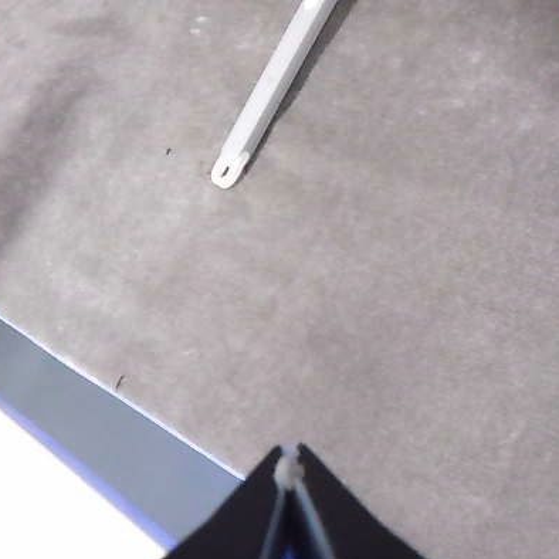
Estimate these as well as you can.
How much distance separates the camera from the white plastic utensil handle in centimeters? Approximately 39 cm
